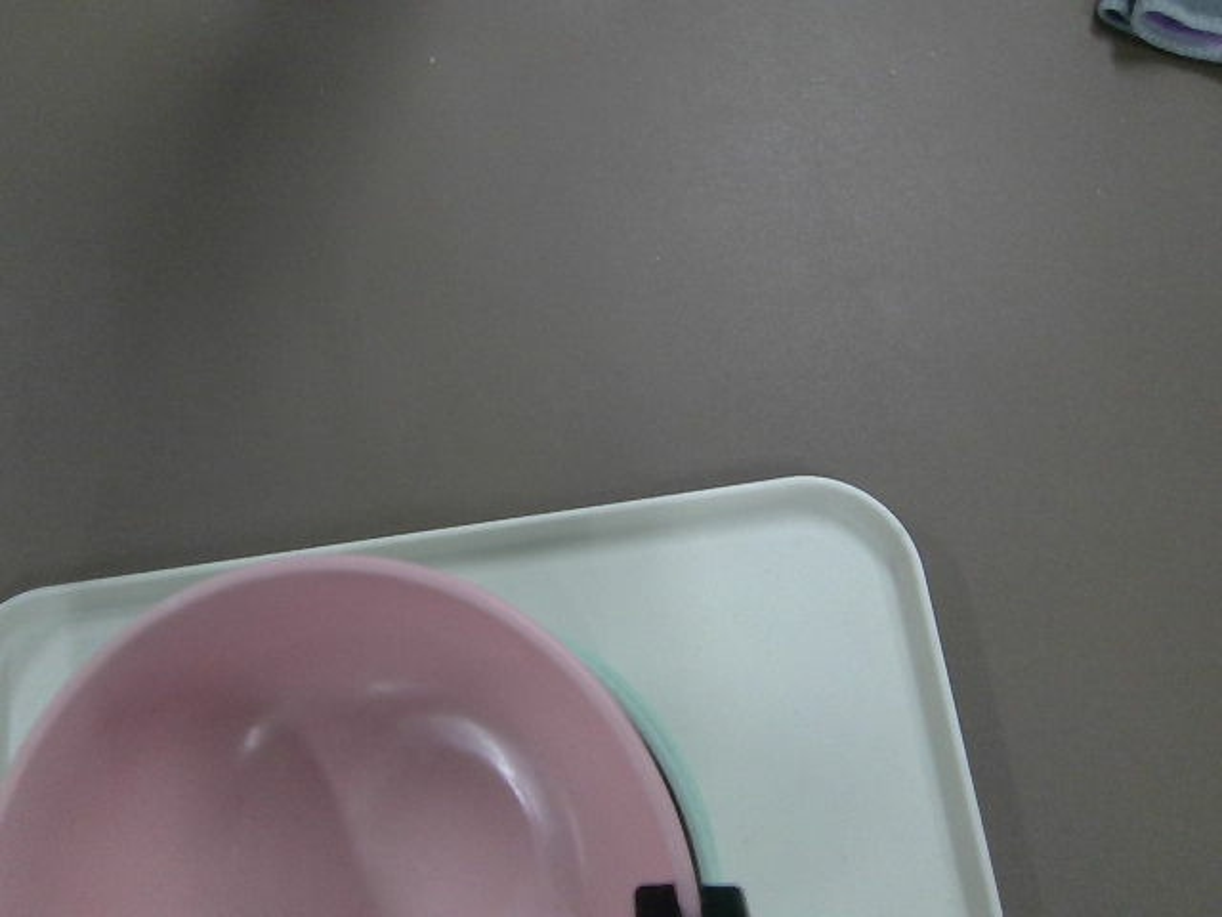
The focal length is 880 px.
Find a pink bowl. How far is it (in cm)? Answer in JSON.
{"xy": [337, 736], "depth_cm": 22.3}
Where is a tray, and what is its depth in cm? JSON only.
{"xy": [753, 619], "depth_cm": 27.7}
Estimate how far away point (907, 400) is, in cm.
29.5
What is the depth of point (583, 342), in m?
0.307
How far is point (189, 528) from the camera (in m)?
0.297
